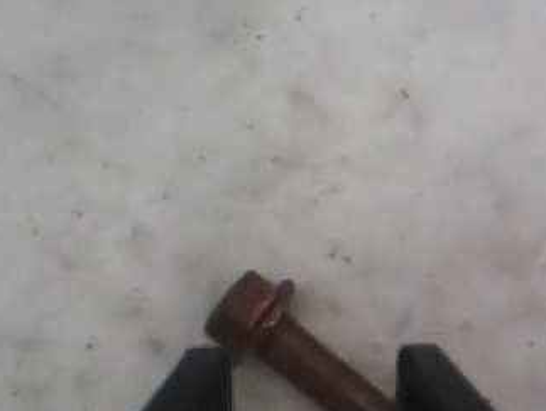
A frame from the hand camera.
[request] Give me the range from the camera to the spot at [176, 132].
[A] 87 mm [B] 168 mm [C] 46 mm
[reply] [B] 168 mm
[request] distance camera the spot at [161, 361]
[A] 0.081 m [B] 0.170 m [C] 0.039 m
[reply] [B] 0.170 m
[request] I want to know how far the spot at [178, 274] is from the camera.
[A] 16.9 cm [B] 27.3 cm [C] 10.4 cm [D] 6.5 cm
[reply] [A] 16.9 cm
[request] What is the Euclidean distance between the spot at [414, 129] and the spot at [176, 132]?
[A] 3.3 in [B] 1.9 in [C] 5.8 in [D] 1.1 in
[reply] [B] 1.9 in
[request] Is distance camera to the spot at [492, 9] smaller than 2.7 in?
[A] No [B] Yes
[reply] [A] No
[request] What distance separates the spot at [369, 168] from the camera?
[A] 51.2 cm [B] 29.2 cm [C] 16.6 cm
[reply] [C] 16.6 cm
